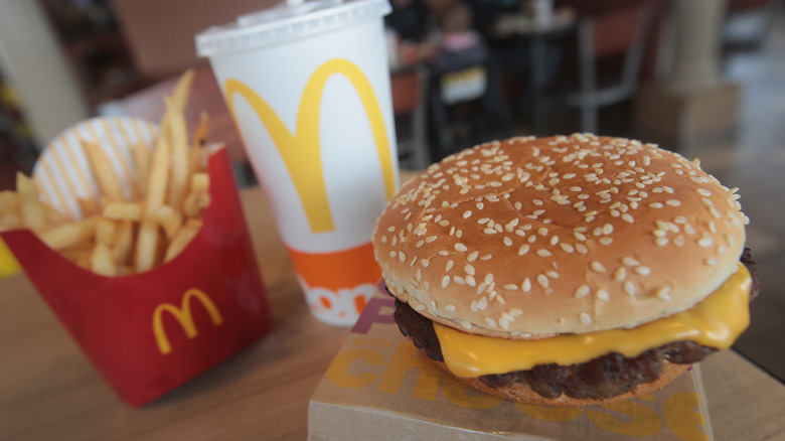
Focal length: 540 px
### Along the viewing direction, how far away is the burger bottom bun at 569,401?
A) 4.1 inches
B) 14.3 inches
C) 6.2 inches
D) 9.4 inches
C

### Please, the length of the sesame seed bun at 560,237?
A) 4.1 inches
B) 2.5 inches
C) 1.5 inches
A

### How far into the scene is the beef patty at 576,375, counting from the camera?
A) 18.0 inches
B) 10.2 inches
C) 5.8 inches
C

